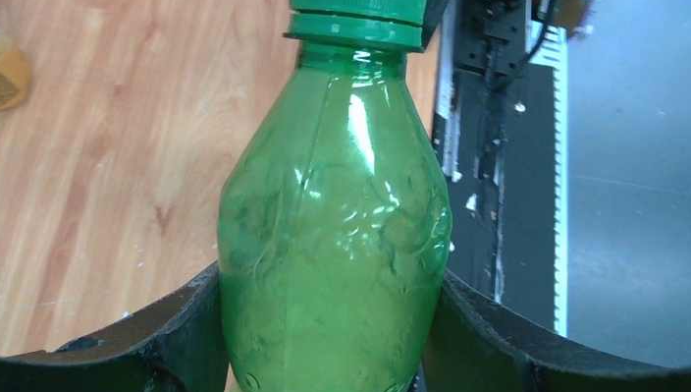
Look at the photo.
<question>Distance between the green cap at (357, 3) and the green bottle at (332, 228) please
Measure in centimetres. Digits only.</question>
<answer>4.9</answer>
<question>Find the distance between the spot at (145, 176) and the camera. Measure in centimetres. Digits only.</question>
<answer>32.0</answer>
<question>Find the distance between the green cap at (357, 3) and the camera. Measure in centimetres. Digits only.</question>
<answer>9.4</answer>
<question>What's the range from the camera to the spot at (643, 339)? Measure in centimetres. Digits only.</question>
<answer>36.8</answer>
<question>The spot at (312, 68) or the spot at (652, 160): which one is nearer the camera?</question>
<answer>spot at (312, 68)</answer>
